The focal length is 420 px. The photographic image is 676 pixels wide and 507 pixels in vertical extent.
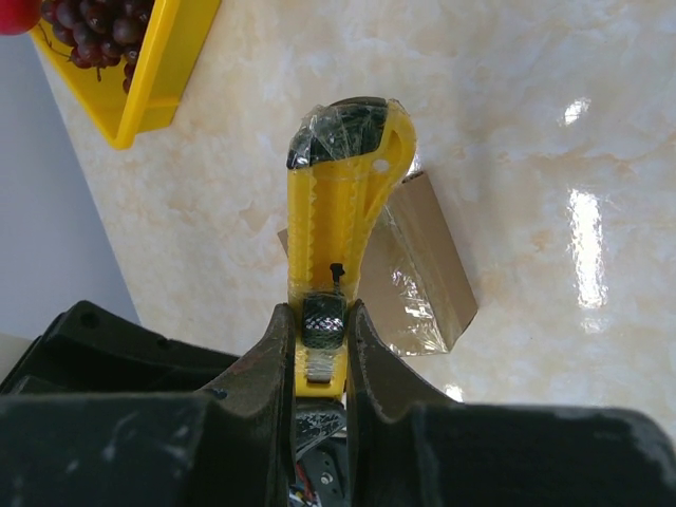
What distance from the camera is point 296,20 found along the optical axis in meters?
0.309

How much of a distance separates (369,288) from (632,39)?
7.74 inches

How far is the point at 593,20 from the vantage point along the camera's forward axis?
0.212m

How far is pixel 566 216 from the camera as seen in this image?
0.825 ft

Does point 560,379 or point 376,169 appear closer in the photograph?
point 376,169

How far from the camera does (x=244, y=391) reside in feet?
0.252

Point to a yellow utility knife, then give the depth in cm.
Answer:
(338, 212), 12.1 cm

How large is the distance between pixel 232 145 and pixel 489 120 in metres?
0.239

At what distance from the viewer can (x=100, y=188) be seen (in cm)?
57.0

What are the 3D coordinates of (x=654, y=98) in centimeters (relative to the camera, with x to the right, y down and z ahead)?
(16.2, -8.1, 20.9)

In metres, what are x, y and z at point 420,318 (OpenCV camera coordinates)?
(0.053, 0.039, 0.263)

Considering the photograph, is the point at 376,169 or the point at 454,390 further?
the point at 454,390

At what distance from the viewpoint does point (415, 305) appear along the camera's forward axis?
0.262 meters

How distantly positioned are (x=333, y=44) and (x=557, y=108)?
160 mm

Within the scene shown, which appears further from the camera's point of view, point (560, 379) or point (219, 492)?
point (560, 379)

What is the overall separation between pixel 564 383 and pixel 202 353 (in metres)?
0.248

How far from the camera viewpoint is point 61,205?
60.3 centimetres

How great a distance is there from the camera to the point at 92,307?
17.8cm
